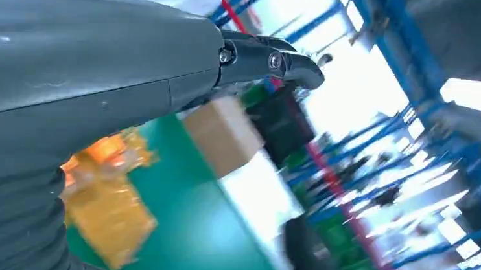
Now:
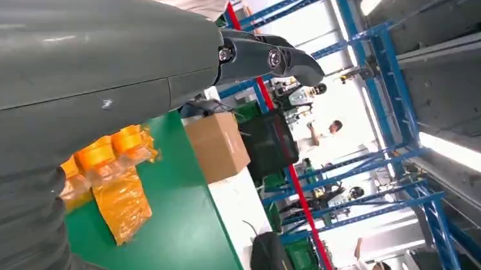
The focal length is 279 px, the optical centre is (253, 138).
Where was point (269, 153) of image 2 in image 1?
[286, 133]
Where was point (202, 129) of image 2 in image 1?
[201, 119]
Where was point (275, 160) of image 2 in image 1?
[292, 140]
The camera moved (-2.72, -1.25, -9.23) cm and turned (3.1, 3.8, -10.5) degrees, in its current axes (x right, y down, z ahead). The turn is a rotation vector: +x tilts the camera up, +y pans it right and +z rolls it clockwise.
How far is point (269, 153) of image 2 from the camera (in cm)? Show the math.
Same point in image 1: (286, 133)
Lens distortion: small
Corrected for the turn = (286, 133) rotated by (-3.1, -3.8, 10.5) degrees = (266, 152)
Parallax in x = 266 - 269 = -3 px, too small to triangulate
Depth ≈ 198.8 cm
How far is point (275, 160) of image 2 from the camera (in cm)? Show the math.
Same point in image 1: (292, 140)
Lens distortion: small
Corrected for the turn = (292, 140) rotated by (-3.1, -3.8, 10.5) degrees = (271, 160)
Parallax in x = 271 - 275 = -4 px, too small to triangulate
Depth ≈ 199.2 cm
